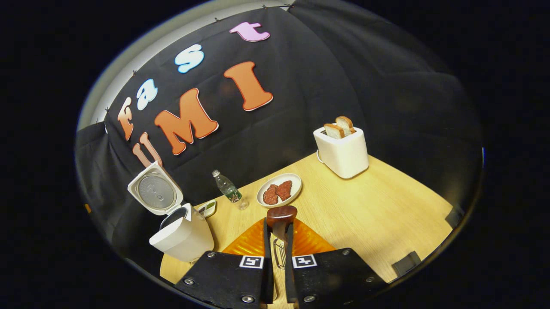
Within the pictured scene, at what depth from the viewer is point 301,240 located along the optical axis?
0.091 meters

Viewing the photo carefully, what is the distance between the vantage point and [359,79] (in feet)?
1.710

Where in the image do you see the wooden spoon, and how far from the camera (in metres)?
(281, 216), 0.113 metres

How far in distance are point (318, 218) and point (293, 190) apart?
0.184 metres

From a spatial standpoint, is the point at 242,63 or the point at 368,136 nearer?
the point at 242,63

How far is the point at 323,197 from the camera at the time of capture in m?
0.410

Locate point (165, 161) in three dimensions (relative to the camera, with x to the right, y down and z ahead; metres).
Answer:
(-0.722, 0.027, 0.686)

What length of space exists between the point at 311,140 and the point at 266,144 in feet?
0.825

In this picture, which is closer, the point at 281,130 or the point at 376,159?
the point at 376,159

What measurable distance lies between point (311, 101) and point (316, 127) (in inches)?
6.50

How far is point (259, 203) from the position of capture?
1.629ft

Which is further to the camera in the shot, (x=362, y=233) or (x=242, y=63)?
(x=242, y=63)

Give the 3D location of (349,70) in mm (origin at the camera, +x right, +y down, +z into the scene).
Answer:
(411, -556, 532)

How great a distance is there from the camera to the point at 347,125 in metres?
0.378

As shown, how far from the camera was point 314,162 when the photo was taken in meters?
0.645

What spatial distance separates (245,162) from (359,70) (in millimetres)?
864

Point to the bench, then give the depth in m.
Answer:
(365, 206), 0.291 m

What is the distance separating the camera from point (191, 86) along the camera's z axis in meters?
0.544

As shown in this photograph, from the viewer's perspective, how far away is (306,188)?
0.496 metres
